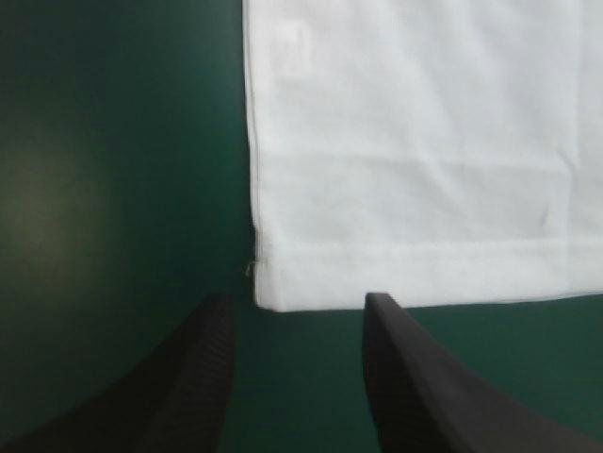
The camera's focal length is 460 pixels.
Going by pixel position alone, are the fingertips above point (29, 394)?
yes
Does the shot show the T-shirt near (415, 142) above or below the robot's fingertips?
above
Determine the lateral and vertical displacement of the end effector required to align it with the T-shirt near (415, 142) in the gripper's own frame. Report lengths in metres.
right by 0.044, up by 0.030
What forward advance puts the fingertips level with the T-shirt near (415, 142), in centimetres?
7.6
